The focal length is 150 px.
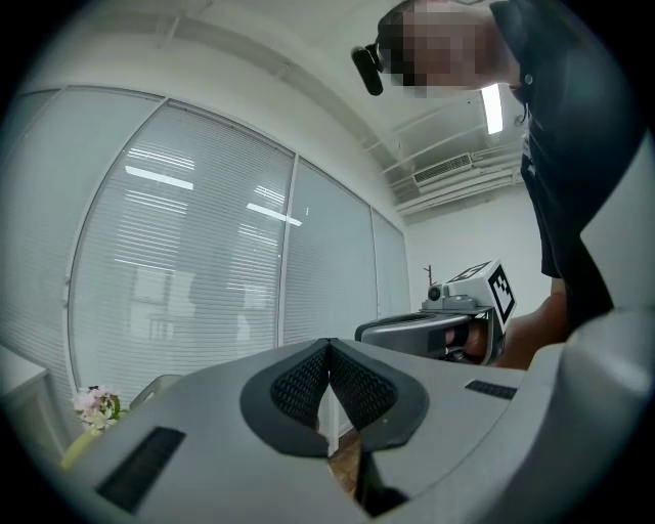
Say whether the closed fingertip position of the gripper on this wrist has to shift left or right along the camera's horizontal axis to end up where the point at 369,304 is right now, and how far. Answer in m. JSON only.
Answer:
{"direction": "right", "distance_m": 0.410}

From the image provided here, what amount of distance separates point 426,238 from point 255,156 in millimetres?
2662

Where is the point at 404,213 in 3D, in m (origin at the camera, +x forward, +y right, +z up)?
(2.470, 1.349, 0.887)

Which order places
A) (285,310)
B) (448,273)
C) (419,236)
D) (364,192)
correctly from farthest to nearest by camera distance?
(419,236) > (448,273) > (364,192) > (285,310)

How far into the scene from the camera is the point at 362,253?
152.1 centimetres

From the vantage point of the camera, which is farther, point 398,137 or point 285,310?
point 398,137

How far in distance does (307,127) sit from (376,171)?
134.6 centimetres

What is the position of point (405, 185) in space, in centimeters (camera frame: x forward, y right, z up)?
(245.5, 141.6, 142.1)

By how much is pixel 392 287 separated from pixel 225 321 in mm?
1802

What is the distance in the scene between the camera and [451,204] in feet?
7.111

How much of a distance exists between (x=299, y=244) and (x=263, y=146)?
785 mm

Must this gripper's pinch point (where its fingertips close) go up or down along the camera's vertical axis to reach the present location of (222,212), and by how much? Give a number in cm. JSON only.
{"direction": "up", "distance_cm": 33.1}

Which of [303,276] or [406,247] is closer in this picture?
[303,276]

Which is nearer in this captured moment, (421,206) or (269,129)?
(269,129)

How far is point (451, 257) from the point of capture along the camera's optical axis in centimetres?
206.4

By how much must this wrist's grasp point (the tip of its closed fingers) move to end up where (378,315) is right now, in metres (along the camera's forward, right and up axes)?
(1.440, 0.528, -0.493)

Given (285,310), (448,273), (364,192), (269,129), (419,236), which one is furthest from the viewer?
(419,236)

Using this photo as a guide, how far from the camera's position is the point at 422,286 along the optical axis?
226.8 centimetres

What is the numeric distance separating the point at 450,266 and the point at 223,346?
2847mm

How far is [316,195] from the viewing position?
3.979 ft

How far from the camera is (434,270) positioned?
86.52 inches

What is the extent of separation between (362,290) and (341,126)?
7.328ft

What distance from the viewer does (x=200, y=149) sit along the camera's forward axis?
24.69 inches

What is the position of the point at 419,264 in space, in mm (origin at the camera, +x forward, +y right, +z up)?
(2372, 1532, -7)

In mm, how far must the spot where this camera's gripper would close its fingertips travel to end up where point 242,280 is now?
779

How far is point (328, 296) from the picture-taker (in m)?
1.118

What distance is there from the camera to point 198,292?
1.936 feet
